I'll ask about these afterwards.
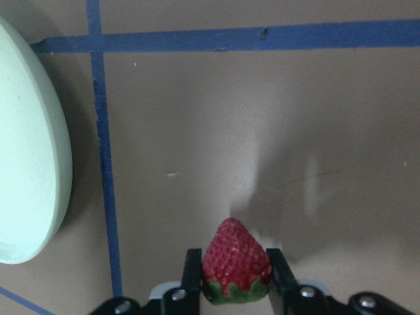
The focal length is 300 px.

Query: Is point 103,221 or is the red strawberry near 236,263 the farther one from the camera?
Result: Point 103,221.
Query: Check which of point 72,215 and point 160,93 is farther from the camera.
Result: Point 72,215.
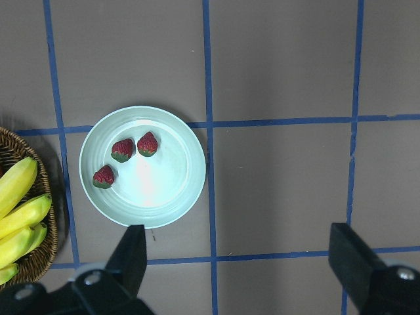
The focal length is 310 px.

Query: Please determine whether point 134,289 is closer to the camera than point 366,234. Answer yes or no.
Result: Yes.
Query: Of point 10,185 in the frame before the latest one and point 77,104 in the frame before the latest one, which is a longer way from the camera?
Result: Point 10,185 in the frame before the latest one.
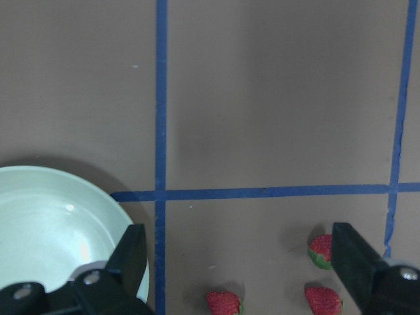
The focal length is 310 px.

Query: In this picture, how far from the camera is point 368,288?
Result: 10.7 cm.
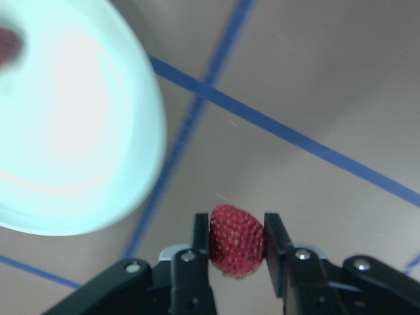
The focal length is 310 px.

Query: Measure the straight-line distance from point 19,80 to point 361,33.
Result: 22.5 cm.
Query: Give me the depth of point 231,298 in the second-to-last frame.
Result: 29.3 cm.
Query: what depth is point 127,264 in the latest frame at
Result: 10.5 cm.
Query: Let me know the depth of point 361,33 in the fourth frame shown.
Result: 19.5 cm.
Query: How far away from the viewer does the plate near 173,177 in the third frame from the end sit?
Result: 50.8 cm.
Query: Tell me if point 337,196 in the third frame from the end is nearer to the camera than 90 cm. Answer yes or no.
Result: Yes.
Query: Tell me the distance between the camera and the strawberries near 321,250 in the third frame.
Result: 29.4 cm.
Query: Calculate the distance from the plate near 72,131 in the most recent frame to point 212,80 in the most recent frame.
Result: 10.5 cm.
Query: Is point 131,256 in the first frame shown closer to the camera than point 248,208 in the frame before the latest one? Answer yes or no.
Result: Yes.
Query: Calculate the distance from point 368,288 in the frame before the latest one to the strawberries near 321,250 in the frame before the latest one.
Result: 19.8 cm.
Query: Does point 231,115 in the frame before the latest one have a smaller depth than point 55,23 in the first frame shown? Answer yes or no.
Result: No.
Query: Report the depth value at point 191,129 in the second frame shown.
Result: 47.5 cm.
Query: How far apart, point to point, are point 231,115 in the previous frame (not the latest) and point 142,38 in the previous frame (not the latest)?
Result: 10.2 cm.
